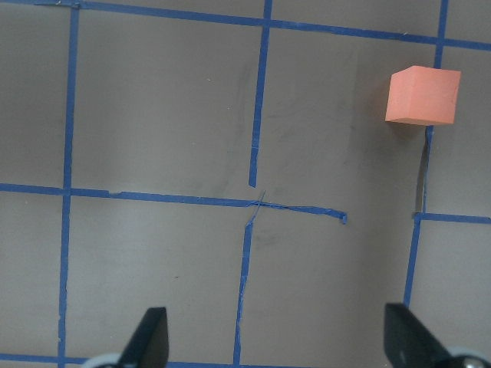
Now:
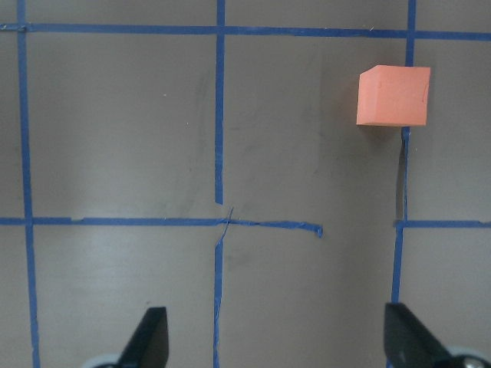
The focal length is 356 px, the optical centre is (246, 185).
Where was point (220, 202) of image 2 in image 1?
[253, 185]
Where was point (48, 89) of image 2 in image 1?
[97, 65]
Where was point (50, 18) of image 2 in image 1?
out of view
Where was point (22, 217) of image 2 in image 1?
[61, 187]
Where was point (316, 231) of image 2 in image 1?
[341, 218]
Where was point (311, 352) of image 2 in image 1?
[327, 333]
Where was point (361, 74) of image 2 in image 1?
[393, 74]
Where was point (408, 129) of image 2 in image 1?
[432, 128]
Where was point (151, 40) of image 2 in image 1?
[200, 26]
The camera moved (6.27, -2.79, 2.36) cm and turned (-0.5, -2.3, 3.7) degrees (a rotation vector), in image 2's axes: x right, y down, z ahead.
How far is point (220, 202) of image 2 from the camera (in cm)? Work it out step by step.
Match in image 1: (253, 185)
Lens distortion: small
Corrected for the turn = (253, 185) rotated by (0.5, 2.3, -3.7) degrees = (267, 181)
Disparity in x = 267 - 220 = 47 px
Pixels from centre = 267 - 246 = 21 px
Depth = (focal length * move right - pixels from centre * move ahead) / disparity = (356 * 6.27 - 21 * 2.36) / 47 = (2232.12 - 49.56) / 47 = 2182.56 / 47 = 46.4 cm
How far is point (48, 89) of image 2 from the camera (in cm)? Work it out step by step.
Match in image 1: (97, 65)
Lens distortion: small
Corrected for the turn = (97, 65) rotated by (0.5, 2.3, -3.7) degrees = (106, 73)
Disparity in x = 106 - 48 = 58 px
Pixels from centre = 106 - 246 = -140 px
Depth = (focal length * move right - pixels from centre * move ahead) / disparity = (356 * 6.27 - (-140) * 2.36) / 58 = (2232.12 - (-330.4)) / 58 = 2562.52 / 58 = 44.2 cm
